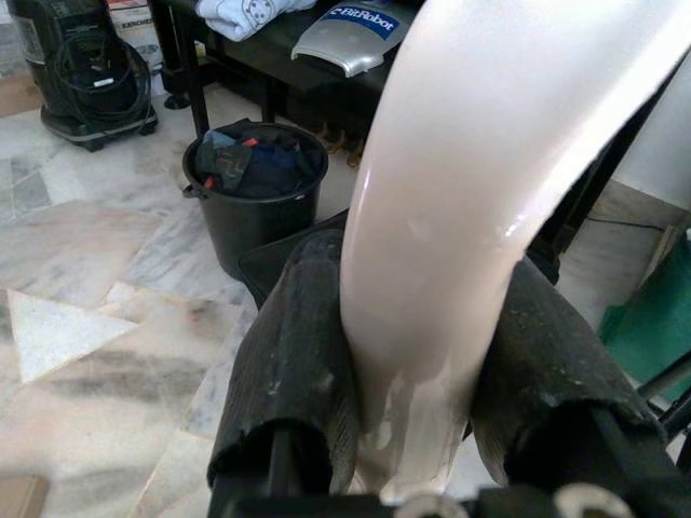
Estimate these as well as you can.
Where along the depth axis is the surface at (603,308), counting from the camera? 101.0 centimetres.
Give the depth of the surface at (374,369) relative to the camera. 6.3 centimetres.
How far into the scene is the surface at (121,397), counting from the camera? 80.2 centimetres.
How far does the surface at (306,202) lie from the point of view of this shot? 84.9 centimetres.
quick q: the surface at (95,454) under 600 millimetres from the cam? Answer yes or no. No.
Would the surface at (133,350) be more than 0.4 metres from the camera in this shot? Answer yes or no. Yes.
